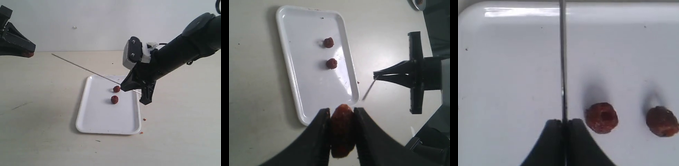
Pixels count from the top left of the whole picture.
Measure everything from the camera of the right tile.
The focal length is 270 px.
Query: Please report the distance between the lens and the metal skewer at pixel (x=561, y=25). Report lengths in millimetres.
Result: 263 mm
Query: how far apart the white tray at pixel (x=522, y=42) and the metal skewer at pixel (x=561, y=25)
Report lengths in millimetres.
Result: 42 mm
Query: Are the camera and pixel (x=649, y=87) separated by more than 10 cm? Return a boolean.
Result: true
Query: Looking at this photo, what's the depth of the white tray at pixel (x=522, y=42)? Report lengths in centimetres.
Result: 25.3 cm
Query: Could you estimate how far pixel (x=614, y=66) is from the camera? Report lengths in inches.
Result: 10.2 in
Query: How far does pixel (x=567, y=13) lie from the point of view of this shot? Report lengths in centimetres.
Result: 26.5 cm
